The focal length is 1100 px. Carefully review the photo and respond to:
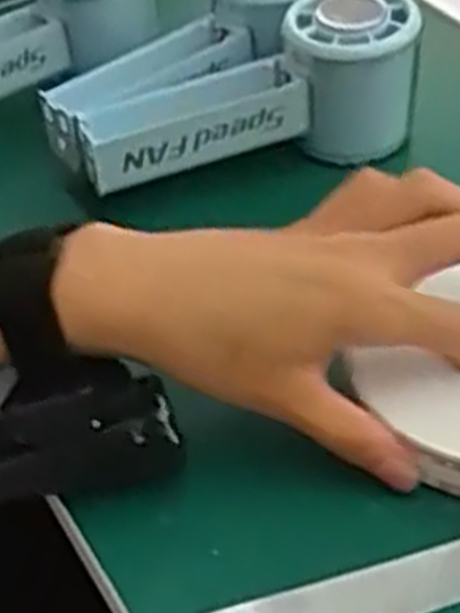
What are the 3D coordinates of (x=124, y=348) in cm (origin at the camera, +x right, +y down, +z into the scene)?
(-3.5, 1.4, 36.0)

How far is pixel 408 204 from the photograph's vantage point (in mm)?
373

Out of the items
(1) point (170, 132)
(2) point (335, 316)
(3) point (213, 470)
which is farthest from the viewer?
(1) point (170, 132)

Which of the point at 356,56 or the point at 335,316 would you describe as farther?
the point at 356,56

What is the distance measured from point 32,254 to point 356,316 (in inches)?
4.14

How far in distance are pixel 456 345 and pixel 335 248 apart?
51mm

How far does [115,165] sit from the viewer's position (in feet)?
1.56

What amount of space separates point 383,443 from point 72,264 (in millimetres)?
119

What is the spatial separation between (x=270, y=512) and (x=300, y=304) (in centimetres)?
7.4

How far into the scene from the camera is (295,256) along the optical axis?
353 millimetres

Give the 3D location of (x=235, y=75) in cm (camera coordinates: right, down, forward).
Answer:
(0.2, -10.1, 49.7)

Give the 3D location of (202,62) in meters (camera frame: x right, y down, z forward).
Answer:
(-0.013, -0.109, 0.509)

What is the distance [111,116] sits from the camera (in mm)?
476

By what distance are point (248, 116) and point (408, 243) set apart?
0.14 meters

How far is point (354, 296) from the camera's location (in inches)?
13.68

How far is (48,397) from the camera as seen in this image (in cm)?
35.1

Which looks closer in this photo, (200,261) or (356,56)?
(200,261)

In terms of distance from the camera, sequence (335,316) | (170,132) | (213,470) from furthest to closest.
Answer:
(170,132), (213,470), (335,316)

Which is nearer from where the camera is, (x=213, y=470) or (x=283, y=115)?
(x=213, y=470)

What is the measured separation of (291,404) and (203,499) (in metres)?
0.05

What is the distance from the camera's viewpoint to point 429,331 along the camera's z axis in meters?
0.36

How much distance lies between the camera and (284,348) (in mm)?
345

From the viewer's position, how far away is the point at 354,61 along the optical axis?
472mm
